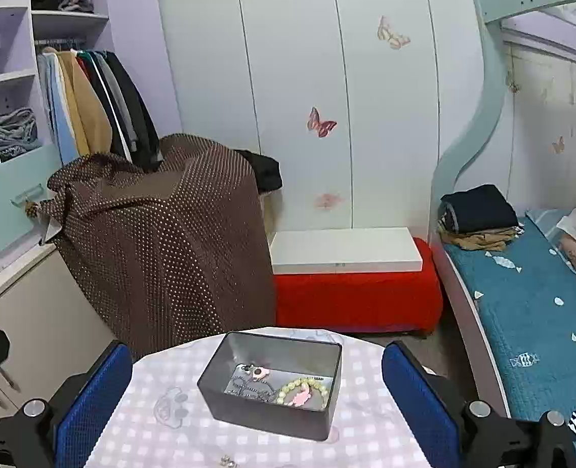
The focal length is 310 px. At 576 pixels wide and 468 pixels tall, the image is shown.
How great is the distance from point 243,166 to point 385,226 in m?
0.754

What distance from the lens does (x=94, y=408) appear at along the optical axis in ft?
0.217

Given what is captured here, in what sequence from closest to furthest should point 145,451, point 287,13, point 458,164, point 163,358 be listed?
point 145,451, point 163,358, point 287,13, point 458,164

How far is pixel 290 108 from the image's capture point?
4.137ft

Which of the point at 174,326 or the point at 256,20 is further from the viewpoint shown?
the point at 256,20

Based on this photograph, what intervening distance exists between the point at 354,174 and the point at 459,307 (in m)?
0.713

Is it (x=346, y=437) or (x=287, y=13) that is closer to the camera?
(x=346, y=437)

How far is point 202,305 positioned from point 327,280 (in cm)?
56.8

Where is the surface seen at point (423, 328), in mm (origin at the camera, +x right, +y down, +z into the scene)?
(599, 399, 1232)

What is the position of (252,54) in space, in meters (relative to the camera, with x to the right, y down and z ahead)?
(-0.132, -0.765, 1.166)

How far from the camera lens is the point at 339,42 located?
1.102 metres

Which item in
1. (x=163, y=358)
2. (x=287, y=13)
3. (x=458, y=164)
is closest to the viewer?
(x=163, y=358)

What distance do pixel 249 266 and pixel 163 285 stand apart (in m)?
0.343

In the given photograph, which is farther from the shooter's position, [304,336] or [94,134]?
[94,134]

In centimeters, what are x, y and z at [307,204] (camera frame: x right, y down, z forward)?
(9.3, -13.9, 144.8)

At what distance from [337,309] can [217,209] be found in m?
0.671

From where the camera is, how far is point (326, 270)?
121.7 centimetres

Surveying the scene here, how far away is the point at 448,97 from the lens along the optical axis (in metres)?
1.123

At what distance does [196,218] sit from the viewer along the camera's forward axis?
2.485 ft

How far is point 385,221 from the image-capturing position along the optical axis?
56.19 inches

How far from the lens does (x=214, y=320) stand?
764mm

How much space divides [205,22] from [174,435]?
1442 millimetres

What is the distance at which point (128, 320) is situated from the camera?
2.968 ft
